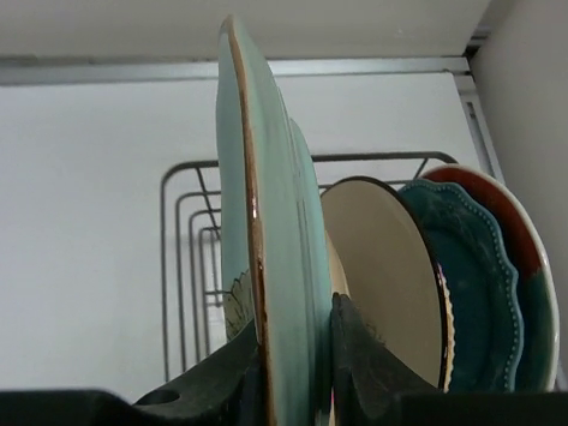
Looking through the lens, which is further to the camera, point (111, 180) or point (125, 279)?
point (111, 180)

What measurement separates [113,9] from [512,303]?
0.456 meters

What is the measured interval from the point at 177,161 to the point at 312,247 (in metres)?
0.397

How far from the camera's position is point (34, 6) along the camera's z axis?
1.580 ft

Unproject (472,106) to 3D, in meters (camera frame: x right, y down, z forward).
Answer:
(0.238, -0.135, 0.588)

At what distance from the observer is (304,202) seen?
0.406ft

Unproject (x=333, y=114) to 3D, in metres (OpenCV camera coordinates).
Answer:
(0.057, -0.111, 0.541)

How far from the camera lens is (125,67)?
1.788ft

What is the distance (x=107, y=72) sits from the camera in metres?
0.538

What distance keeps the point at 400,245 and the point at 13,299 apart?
0.344m

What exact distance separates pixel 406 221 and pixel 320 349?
0.577ft

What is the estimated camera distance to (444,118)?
0.558m

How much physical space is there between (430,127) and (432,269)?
33.5cm

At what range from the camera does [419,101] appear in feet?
1.848

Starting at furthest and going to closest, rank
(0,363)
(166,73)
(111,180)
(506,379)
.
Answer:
1. (166,73)
2. (111,180)
3. (0,363)
4. (506,379)

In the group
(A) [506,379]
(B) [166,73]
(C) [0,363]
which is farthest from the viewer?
(B) [166,73]

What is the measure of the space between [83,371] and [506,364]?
0.339 m

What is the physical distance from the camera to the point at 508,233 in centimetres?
27.6

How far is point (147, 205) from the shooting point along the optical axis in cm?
47.5

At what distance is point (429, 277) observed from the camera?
10.09 inches

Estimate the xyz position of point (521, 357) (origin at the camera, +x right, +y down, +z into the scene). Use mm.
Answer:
(139, 84, 260)

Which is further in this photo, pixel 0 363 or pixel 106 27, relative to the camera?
pixel 106 27

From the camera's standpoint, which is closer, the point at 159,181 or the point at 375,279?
the point at 375,279
